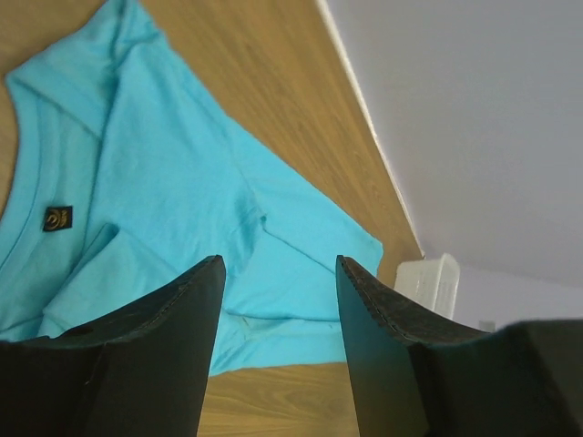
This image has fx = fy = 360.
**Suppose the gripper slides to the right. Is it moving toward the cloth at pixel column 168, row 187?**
no

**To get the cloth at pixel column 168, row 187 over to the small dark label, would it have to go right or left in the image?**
left

